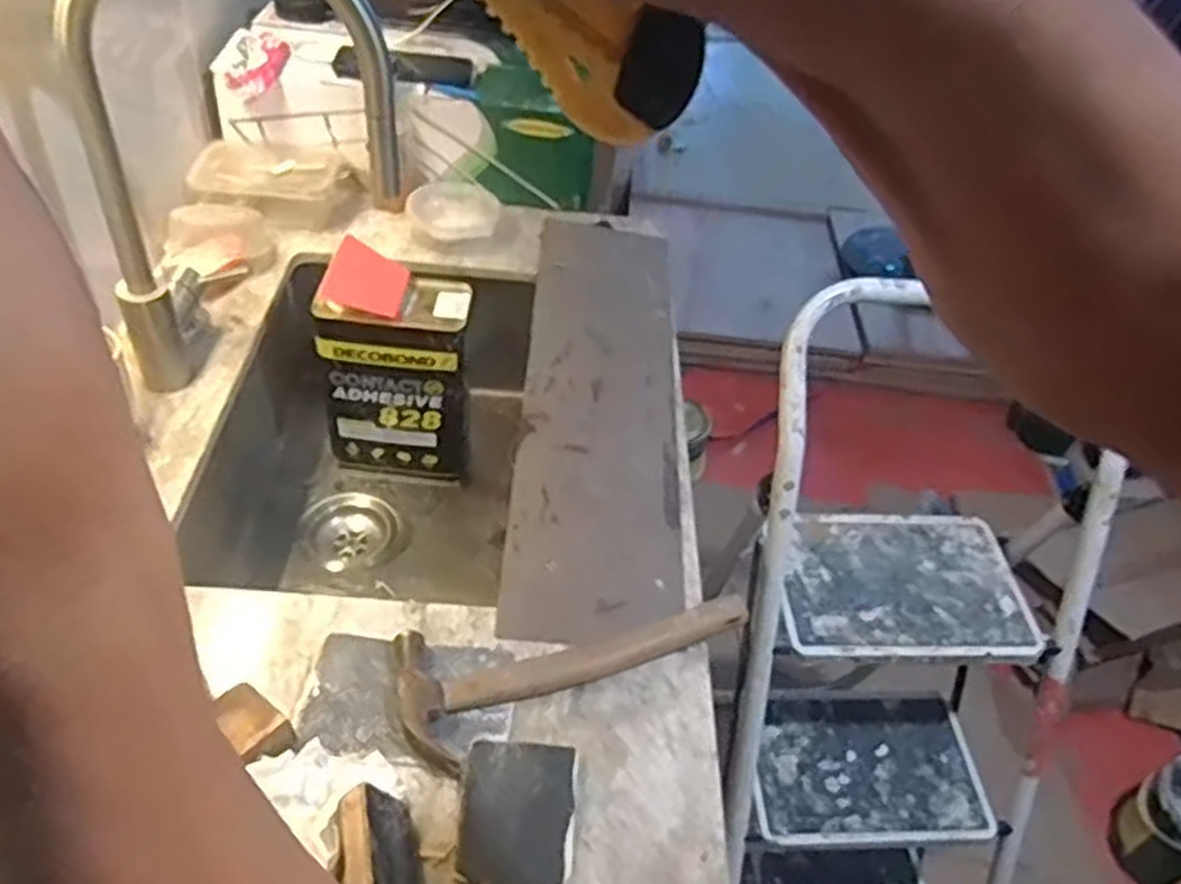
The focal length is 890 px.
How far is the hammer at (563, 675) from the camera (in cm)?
70.0
